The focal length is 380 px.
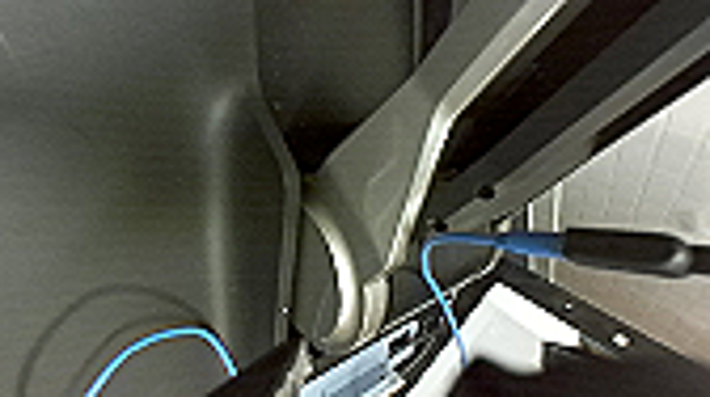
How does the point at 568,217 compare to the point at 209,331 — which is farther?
the point at 568,217

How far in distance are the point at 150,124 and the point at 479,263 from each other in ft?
0.857

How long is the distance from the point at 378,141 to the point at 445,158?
0.037 meters

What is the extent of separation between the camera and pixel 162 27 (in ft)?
0.643

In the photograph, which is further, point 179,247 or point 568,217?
point 568,217

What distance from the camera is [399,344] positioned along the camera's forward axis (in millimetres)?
452

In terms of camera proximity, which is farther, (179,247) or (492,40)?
(179,247)

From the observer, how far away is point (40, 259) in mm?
188

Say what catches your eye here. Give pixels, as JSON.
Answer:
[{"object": "thin blue cable", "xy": [428, 268]}]

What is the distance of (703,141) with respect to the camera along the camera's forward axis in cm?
88.0

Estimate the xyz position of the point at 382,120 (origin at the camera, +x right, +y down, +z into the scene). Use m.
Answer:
(0.018, -0.048, 0.203)

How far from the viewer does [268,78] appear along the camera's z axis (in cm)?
27.2

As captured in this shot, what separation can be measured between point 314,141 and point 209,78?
0.370 ft

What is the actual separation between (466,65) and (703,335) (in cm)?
183.7

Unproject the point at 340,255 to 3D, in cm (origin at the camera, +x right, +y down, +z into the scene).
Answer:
(-0.6, 2.8, 22.7)

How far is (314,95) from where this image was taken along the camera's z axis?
0.304m

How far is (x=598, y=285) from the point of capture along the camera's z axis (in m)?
1.647

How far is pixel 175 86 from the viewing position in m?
0.208
